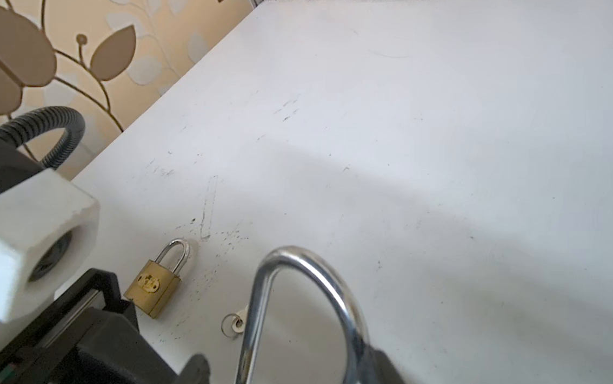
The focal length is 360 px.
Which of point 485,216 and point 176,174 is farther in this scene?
point 176,174

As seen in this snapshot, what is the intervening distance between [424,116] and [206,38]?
0.558 m

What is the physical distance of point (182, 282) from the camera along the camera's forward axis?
0.352 m

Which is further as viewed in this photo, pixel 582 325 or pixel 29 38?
pixel 29 38

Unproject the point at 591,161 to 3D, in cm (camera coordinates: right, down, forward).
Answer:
(20.6, -2.2, 27.6)

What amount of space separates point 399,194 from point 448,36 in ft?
0.735

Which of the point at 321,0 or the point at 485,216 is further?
the point at 321,0

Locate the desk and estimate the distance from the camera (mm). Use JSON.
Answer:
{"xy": [542, 132], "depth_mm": 305}

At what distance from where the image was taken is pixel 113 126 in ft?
2.188

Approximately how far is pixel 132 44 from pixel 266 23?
0.254m

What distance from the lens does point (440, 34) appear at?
1.434ft

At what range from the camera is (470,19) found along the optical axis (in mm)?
433

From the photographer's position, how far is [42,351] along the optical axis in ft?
0.463

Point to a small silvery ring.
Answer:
(233,324)

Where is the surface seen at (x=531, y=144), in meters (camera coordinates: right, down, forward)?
(0.180, -0.037, 0.301)

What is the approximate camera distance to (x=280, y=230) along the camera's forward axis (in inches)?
13.62

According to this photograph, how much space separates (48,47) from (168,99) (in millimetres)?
200

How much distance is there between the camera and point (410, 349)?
24.6cm

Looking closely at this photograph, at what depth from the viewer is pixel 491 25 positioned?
0.410 m
